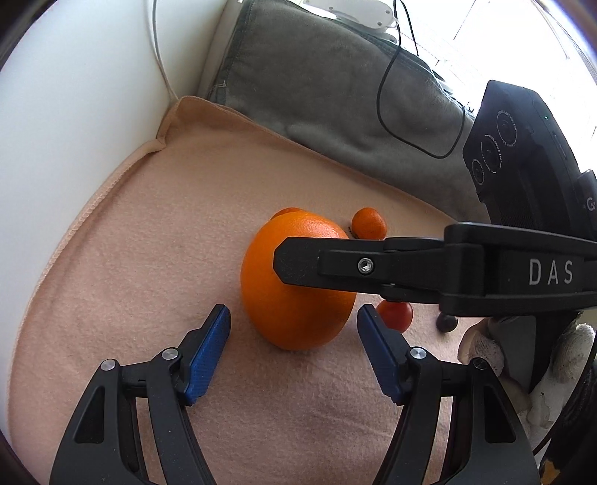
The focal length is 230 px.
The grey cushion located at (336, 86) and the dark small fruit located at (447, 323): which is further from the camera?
the grey cushion
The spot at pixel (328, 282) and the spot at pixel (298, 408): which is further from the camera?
the spot at pixel (298, 408)
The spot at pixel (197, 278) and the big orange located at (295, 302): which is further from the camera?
the spot at pixel (197, 278)
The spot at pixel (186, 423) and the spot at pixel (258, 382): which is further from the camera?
the spot at pixel (258, 382)
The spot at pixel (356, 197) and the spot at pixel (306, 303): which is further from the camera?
the spot at pixel (356, 197)
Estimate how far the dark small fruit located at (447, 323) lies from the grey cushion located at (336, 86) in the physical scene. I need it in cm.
about 29.3 centimetres
